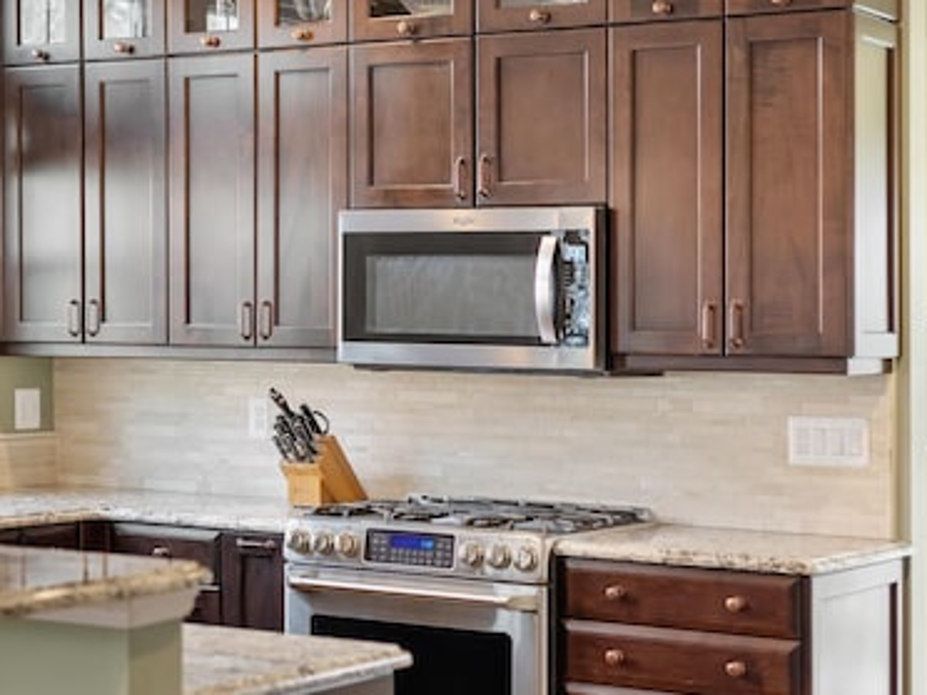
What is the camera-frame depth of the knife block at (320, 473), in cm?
600.8
